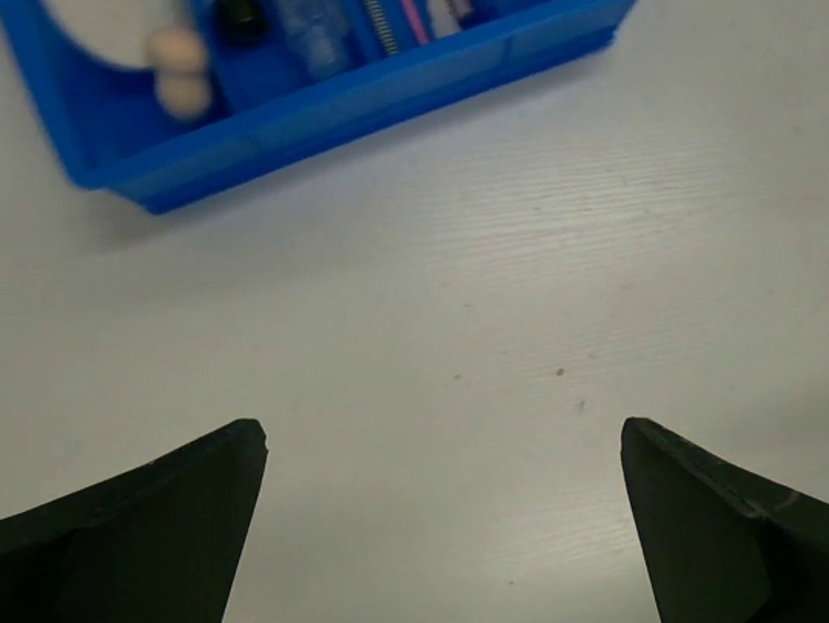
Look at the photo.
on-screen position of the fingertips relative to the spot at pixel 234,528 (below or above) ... above
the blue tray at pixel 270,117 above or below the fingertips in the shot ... above
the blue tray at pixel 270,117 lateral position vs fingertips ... left: 9.4 cm
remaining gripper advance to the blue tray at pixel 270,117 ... 21.9 cm
